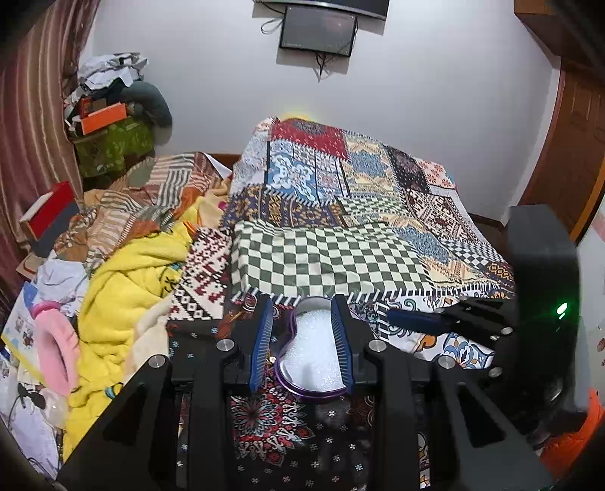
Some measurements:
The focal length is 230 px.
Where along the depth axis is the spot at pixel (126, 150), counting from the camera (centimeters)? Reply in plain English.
I'd estimate 99 cm.
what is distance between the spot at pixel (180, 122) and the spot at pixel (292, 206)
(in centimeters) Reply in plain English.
133 cm
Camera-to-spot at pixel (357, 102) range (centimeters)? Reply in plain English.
Roughly 121 cm.
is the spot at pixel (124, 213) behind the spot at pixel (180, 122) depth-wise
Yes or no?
no
